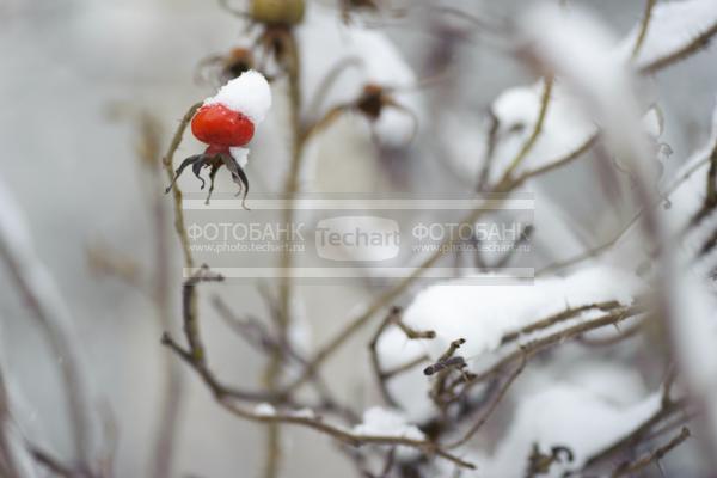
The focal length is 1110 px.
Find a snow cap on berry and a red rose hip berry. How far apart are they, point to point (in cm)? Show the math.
Snow cap on berry: at (245, 96), depth ≈ 29.4 cm
Red rose hip berry: at (221, 126), depth ≈ 30.5 cm
Offset in the image plane ≈ 1.0 cm
Depth offset = 30.5 - 29.4 = 1.1 cm
Distance = √(offset in the image plane² + depth offset²) = √(1.0² + 1.1²) = 1.5 cm
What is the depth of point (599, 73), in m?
0.249
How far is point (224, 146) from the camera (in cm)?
31.1
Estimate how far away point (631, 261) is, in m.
0.330
